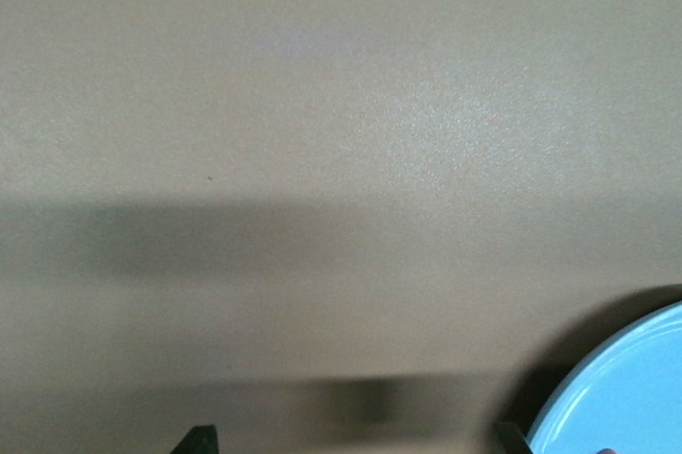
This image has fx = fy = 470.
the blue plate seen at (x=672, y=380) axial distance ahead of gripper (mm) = 42
